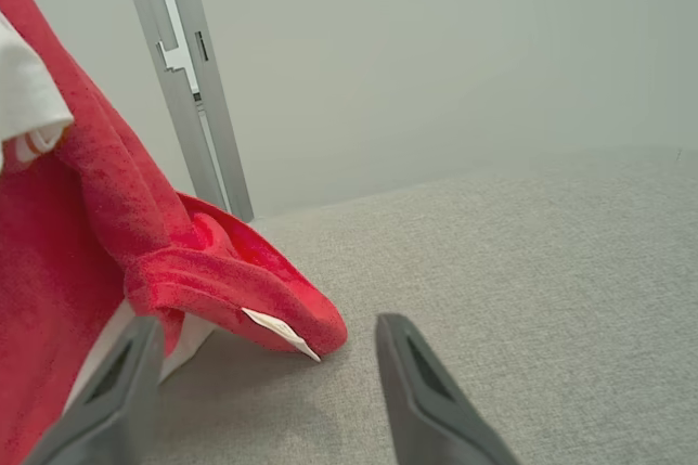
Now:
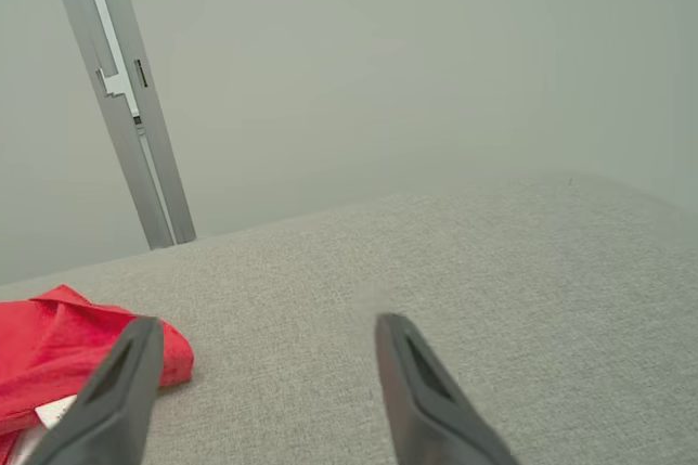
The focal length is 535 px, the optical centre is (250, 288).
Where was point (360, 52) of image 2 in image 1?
[433, 20]
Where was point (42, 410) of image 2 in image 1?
hidden
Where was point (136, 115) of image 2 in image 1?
[195, 91]
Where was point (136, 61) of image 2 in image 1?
[197, 33]
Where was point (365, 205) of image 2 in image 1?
[444, 183]
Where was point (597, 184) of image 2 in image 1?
out of view
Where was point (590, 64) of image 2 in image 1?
[688, 32]
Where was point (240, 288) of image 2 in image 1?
[313, 271]
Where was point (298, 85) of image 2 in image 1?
[366, 56]
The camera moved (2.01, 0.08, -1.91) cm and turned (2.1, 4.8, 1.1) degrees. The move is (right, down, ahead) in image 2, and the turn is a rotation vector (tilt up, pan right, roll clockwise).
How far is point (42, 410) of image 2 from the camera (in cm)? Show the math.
In image 1: hidden, so can't triangulate
Depth by eye ≈ 26.0 cm
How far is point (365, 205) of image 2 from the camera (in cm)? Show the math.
In image 1: (444, 183)
Lens distortion: small
Corrected for the turn = (444, 183) rotated by (-2.1, -4.8, -1.1) degrees = (392, 203)
Disparity in x = 392 - 365 = 27 px
Pixels from centre = 392 - 250 = 142 px
Depth = (focal length · move right - pixels from centre · move ahead) / disparity = (535 · 2.01 - 142 · (-1.91)) / 27 = (1075.35 - (-271.22)) / 27 = 1346.57 / 27 = 49.9 cm
